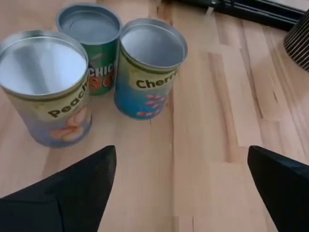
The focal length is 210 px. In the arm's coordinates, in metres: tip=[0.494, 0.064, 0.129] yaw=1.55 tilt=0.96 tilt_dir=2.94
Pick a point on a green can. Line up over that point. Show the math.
Green can: pixel (90, 34)
Spot straight below the gripper: (143, 203)
Offset right in the image ≈ -0.077 m
Offset up in the image ≈ 0.141 m
Image right, in the arm's axes = (cos(yaw), sin(yaw)) = (cos(1.55), sin(1.55)) = (0.021, 1.000)
Image up, in the arm's axes = (-sin(yaw), cos(yaw)) = (-1.000, 0.021)
Move = offset right · image right + offset up · image up = -0.077 · (0.021, 1.000) + 0.141 · (-1.000, 0.021) = (-0.143, -0.074) m
New position = tip + move = (0.494, 0.064) + (-0.143, -0.074) = (0.351, -0.010) m
Length of the move = √((-0.143)² + (-0.074)²) = 0.161 m
Lined up before the move (within 0.02 m)? 0.161 ≥ 0.02, so no
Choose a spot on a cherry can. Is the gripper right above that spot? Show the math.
Cherry can: pixel (148, 67)
Spot straight below the gripper: (143, 203)
Offset right in the image ≈ -0.017 m (measured parallel to the ground, though from here the point appears right of the landing spot)
Offset up in the image ≈ 0.098 m
Image right, in the arm's axes = (cos(yaw), sin(yaw)) = (cos(1.55), sin(1.55)) = (0.021, 1.000)
Image up, in the arm's axes = (-sin(yaw), cos(yaw)) = (-1.000, 0.021)
Move = offset right · image right + offset up · image up = -0.017 · (0.021, 1.000) + 0.098 · (-1.000, 0.021) = (-0.098, -0.015) m
New position = tip + move = (0.494, 0.064) + (-0.098, -0.015) = (0.396, 0.049) m
Length of the move = √((-0.098)² + (-0.015)²) = 0.099 m
Lined up (within 0.02 m)? 0.099 ≥ 0.02, so no
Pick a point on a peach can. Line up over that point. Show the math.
Peach can: pixel (42, 91)
Spot straight below the gripper: (143, 203)
Offset right in the image ≈ -0.093 m
Offset up in the image ≈ 0.052 m
Image right, in the arm's axes = (cos(yaw), sin(yaw)) = (cos(1.55), sin(1.55)) = (0.021, 1.000)
Image up, in the arm's axes = (-sin(yaw), cos(yaw)) = (-1.000, 0.021)
Move = offset right · image right + offset up · image up = -0.093 · (0.021, 1.000) + 0.052 · (-1.000, 0.021) = (-0.054, -0.092) m
New position = tip + move = (0.494, 0.064) + (-0.054, -0.092) = (0.440, -0.028) m
Length of the move = √((-0.054)² + (-0.092)²) = 0.107 m
Lined up before the move (within 0.02 m)? 0.107 ≥ 0.02, so no
